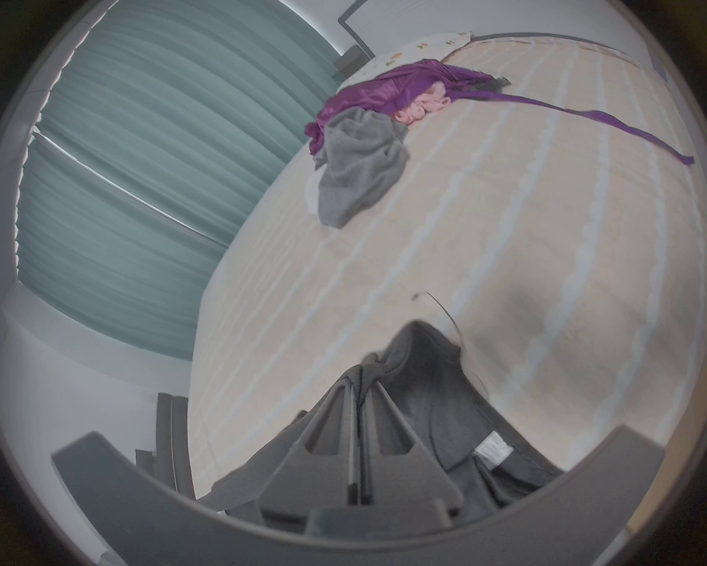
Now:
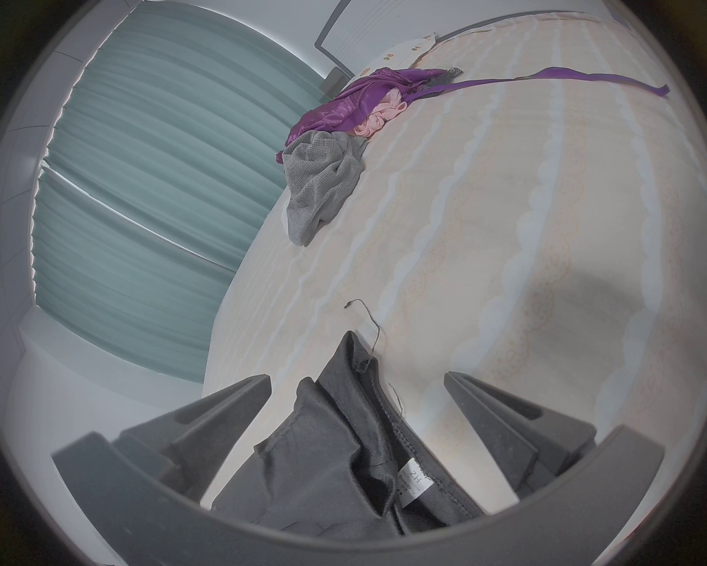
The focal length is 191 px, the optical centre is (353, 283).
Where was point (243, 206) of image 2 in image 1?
[240, 178]
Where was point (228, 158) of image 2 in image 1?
[230, 125]
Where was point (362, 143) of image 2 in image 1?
[403, 130]
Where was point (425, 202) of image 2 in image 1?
[494, 210]
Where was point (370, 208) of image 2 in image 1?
[428, 202]
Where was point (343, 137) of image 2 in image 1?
[387, 120]
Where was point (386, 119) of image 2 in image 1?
[427, 110]
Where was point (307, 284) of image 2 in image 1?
[351, 270]
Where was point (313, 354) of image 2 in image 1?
[370, 344]
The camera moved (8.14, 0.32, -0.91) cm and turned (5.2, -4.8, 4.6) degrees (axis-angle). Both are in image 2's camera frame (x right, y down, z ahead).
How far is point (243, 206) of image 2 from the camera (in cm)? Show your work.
Match in image 1: (240, 178)
Lens distortion: too large to triangulate
Estimated depth ≈ 125.1 cm
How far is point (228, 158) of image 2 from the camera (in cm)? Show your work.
Match in image 1: (230, 125)
Lens distortion: too large to triangulate
Estimated depth ≈ 103.8 cm
